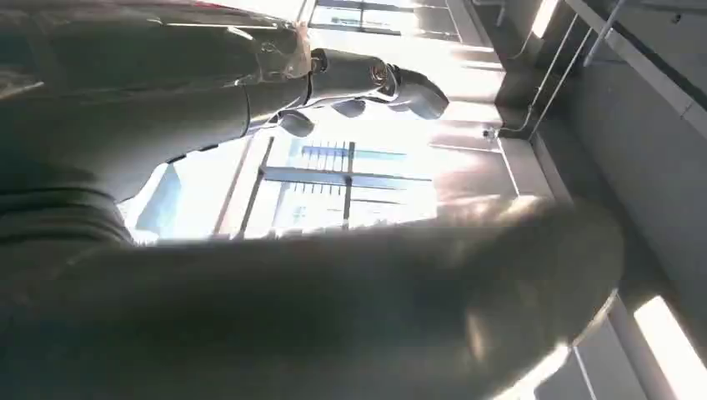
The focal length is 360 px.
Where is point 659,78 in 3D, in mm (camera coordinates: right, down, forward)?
(1600, -653, 1878)

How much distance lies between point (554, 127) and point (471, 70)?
2.907 feet

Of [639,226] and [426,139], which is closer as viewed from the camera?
[639,226]

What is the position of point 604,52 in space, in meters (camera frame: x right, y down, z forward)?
(1.785, -1.077, 2.558)

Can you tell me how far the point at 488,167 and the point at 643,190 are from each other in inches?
44.60

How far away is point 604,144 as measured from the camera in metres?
2.713

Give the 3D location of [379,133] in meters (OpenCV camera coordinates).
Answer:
(0.198, -0.638, 3.385)

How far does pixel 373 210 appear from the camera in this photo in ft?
10.268

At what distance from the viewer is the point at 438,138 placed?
11.063ft

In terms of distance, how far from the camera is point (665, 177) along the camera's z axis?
2.202 meters

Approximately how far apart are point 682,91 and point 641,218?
1028 mm

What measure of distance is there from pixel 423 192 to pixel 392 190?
28.3cm

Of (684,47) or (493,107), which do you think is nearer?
(684,47)

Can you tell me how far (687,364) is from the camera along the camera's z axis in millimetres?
1390

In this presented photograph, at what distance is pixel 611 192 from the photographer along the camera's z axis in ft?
8.812

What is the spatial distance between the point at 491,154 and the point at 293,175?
6.048ft

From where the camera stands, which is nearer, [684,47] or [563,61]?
[684,47]

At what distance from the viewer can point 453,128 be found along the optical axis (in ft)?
10.871

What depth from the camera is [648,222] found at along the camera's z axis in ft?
7.825

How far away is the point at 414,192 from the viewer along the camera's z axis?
3206mm

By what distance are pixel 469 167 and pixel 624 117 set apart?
1168mm
